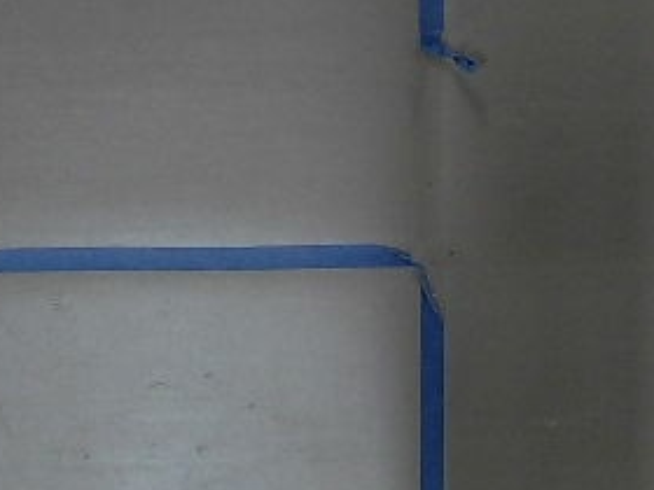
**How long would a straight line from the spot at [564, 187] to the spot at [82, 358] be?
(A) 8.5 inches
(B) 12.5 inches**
A

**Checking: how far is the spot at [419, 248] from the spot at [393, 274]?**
0.6 inches

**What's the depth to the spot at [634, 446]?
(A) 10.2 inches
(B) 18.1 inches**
B

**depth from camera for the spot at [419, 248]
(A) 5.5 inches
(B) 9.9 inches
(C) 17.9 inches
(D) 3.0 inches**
C

